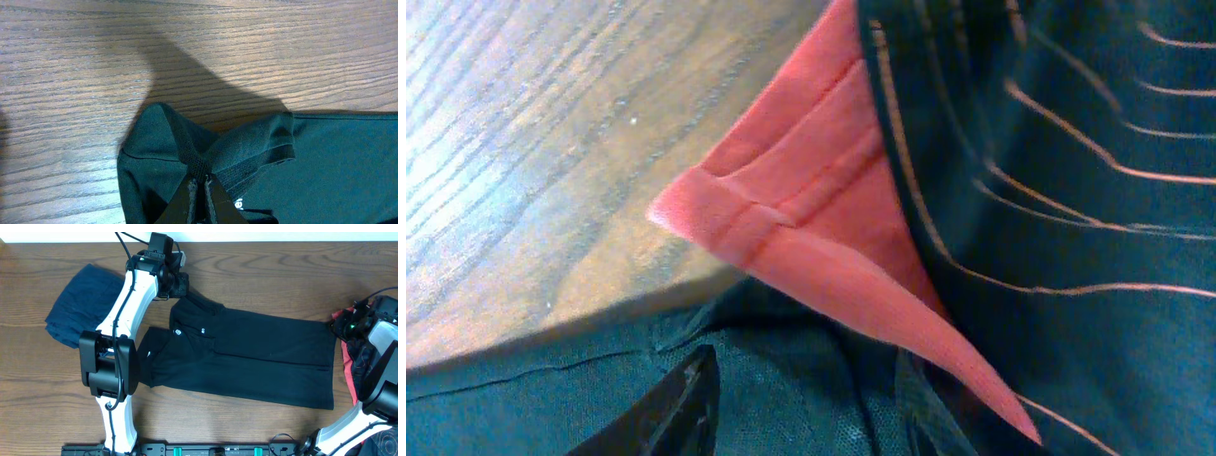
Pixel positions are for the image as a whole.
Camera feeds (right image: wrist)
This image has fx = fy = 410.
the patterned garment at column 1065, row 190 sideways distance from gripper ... Right by 5.3 centimetres
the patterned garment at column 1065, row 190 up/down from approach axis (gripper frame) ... Up by 4.3 centimetres
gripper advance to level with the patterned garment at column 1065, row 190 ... 0.8 centimetres
